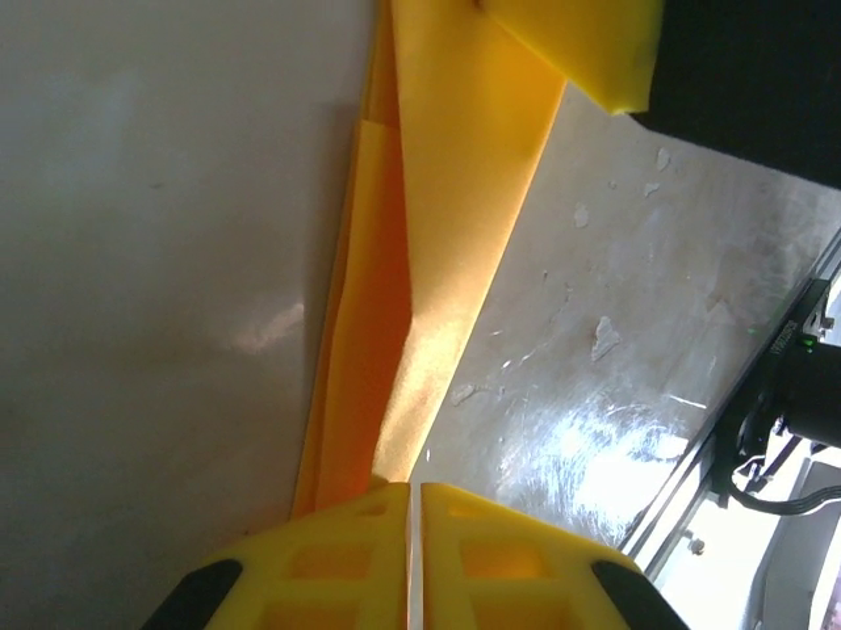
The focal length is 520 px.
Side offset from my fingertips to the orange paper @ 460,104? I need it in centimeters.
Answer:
0.7 right
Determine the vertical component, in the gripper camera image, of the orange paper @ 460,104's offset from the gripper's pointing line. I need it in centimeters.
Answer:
6.6 up
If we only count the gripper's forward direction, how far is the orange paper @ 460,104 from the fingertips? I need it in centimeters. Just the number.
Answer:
2.6
